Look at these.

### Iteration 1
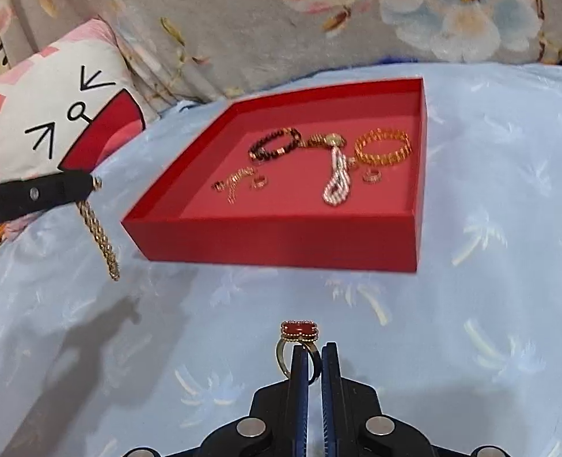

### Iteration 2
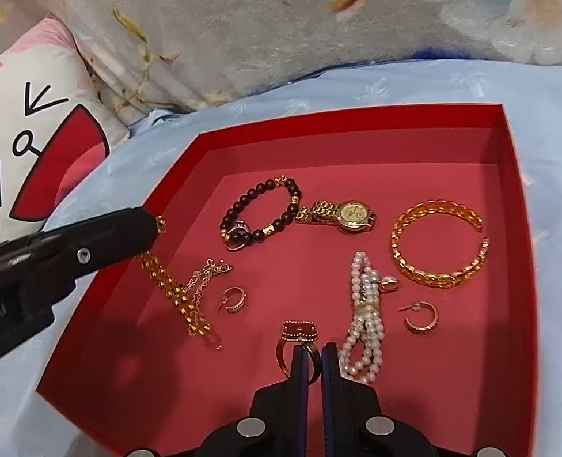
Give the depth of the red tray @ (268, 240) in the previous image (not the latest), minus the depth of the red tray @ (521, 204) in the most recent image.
4.3 in
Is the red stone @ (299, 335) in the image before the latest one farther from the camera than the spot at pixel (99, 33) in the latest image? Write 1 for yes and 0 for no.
0
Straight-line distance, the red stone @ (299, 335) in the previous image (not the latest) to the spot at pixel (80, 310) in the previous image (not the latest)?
10.4 in
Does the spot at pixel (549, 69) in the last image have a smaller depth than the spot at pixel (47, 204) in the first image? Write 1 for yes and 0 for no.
0
